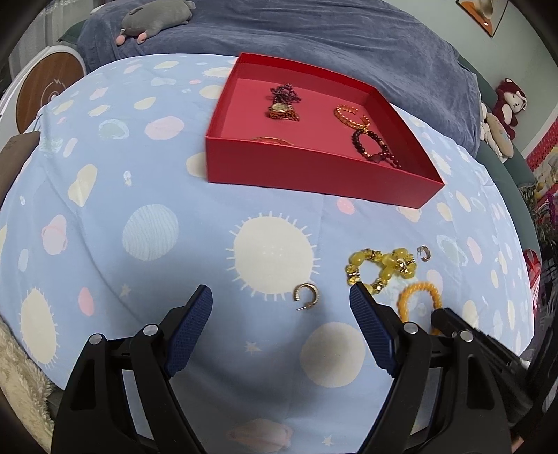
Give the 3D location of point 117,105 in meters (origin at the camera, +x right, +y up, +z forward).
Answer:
(-0.236, 0.175, 0.207)

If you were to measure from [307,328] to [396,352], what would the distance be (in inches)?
3.08

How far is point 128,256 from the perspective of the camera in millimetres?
127

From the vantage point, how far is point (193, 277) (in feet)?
0.439

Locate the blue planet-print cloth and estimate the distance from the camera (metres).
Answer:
[174,210], 0.155 metres

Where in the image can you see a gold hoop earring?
(307, 295)

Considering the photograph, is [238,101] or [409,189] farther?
[238,101]

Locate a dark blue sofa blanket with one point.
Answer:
[314, 32]

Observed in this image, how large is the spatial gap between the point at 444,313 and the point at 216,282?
200 millimetres

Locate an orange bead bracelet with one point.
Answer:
(418,300)

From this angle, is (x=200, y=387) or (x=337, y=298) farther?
(x=337, y=298)

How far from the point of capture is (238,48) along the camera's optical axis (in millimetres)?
613

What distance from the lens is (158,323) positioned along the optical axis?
112mm

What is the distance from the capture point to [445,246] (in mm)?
208

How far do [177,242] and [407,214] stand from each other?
9.17 inches

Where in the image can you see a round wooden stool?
(44, 87)

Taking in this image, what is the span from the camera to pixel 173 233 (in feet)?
0.476

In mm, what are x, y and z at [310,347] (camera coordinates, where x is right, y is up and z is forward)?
(21, -81, 128)

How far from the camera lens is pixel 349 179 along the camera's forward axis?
0.583ft

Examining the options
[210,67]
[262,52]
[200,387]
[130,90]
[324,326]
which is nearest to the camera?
[200,387]

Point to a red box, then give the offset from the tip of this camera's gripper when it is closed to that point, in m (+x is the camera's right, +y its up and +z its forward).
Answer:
(314, 174), offset (0.029, 0.078, 0.041)

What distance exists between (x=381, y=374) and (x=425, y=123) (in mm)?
583

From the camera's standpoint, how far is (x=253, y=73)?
0.924ft
